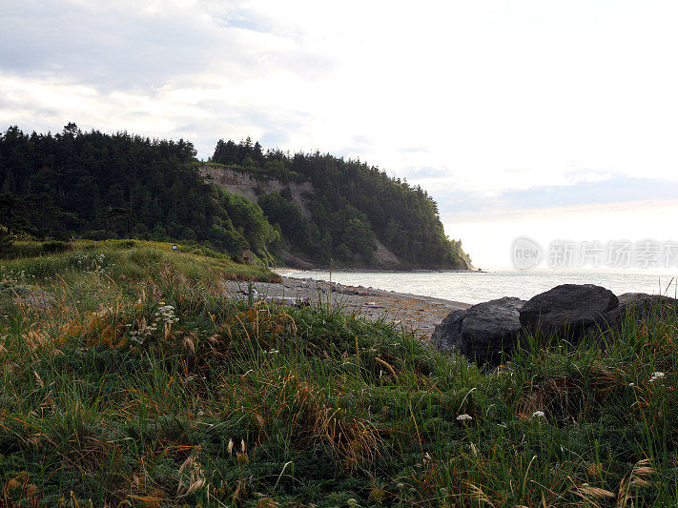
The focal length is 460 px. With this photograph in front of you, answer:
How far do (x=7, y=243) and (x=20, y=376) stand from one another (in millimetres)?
21271

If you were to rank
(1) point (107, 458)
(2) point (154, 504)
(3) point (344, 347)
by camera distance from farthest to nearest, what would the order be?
(3) point (344, 347), (1) point (107, 458), (2) point (154, 504)

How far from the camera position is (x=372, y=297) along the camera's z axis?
76.1 feet

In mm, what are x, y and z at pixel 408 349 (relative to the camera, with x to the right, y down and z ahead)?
(716, 981, 4700)

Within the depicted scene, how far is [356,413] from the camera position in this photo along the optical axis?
2.96 m

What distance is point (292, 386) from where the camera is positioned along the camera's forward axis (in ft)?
9.93

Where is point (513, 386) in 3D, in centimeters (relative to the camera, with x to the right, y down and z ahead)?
(127, 96, 331)

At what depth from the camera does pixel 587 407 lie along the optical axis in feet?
10.1

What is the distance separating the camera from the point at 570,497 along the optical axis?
2.26 m

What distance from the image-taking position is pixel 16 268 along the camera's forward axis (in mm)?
13490

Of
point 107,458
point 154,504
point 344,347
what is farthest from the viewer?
point 344,347

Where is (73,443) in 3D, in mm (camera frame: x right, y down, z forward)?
(-1570, 1126, 2734)

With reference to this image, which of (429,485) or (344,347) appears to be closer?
(429,485)

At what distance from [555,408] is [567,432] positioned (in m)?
0.50

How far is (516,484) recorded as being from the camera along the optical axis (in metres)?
2.26

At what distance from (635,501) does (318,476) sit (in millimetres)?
1584

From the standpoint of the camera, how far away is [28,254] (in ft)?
70.8

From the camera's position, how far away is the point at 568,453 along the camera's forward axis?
2.57m

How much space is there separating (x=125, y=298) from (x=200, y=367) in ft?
7.52

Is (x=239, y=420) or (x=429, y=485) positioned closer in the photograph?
(x=429, y=485)

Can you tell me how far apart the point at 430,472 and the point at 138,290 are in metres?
5.44

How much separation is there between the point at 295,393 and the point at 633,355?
2.65m
